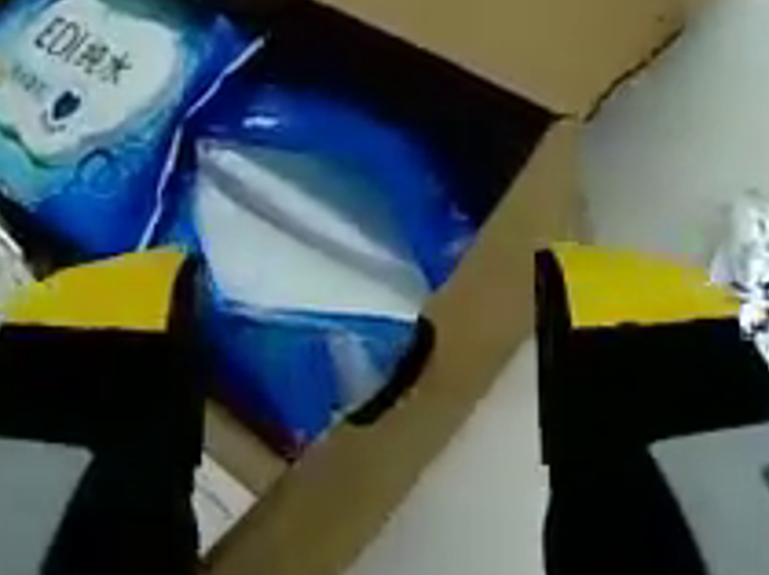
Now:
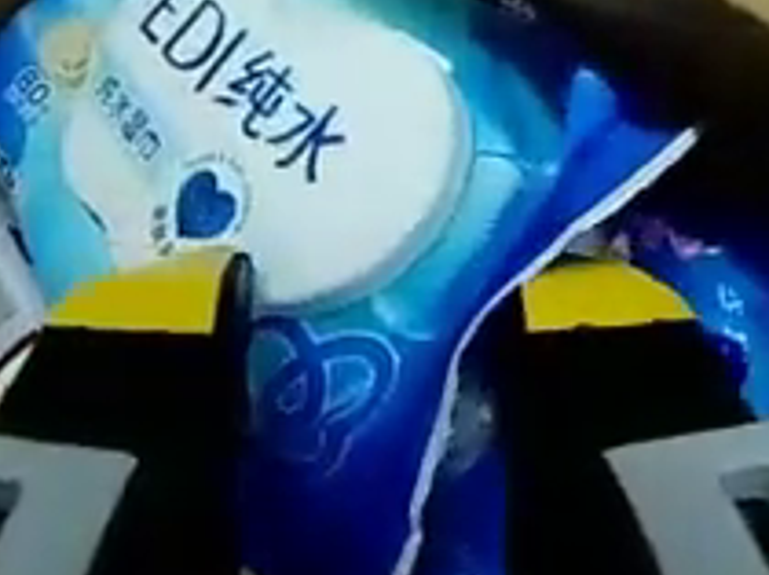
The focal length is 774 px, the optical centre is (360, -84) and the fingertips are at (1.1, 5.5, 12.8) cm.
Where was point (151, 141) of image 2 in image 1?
[40, 86]
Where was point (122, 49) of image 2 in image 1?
[23, 53]
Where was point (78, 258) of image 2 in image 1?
out of view
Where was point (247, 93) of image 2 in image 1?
[88, 57]
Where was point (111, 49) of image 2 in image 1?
[17, 54]
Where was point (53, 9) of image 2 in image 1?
out of view
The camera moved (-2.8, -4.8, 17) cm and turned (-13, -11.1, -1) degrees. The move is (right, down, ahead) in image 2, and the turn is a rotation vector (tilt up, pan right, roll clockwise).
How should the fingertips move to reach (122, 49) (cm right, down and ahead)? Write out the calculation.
Match in image 1: (23, 53)
Lens distortion: too large to triangulate
Depth ≈ 17.9 cm
Right of the camera ≈ -5.7 cm
Down from the camera ≈ 3.2 cm
Offset = (right, down, depth) - fingertips = (-5.7, 3.2, 17.9) - (1.1, 5.5, 12.8) = (-6.8, -2.3, 5.1) cm
Between the fingers? no
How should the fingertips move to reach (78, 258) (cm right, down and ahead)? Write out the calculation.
Match in image 1: out of view, so can't triangulate
Depth ≈ 14.9 cm
Right of the camera ≈ -6.1 cm
Down from the camera ≈ 7.5 cm
Offset = (right, down, depth) - fingertips = (-6.1, 7.5, 14.9) - (1.1, 5.5, 12.8) = (-7.2, 2.0, 2.1) cm
Between the fingers? no
